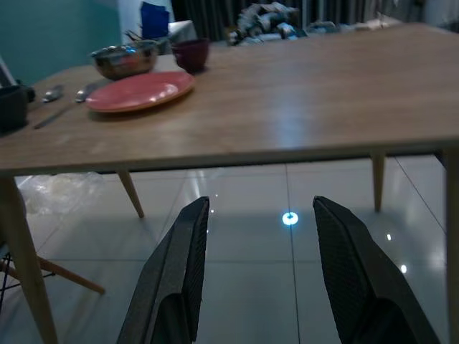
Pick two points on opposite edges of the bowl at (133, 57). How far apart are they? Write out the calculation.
Actual span ≈ 15.9 cm
Opposite edges: (95, 67), (157, 52)
Span in the image = sqrt((157 - 95)^2 + (67 - 52)^2) = 64 px
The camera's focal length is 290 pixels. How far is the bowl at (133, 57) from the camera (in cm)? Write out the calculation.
Depth = focal length * actual span / span in the image = 290 * 15.9 / 64 = 72.0 cm
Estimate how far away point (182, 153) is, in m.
0.399
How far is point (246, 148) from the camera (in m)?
0.392
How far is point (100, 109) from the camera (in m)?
0.540
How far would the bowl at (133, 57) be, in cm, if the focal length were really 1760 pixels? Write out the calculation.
Depth = focal length * actual span / span in the image = 1760 * 15.9 / 64 = 437.2 cm
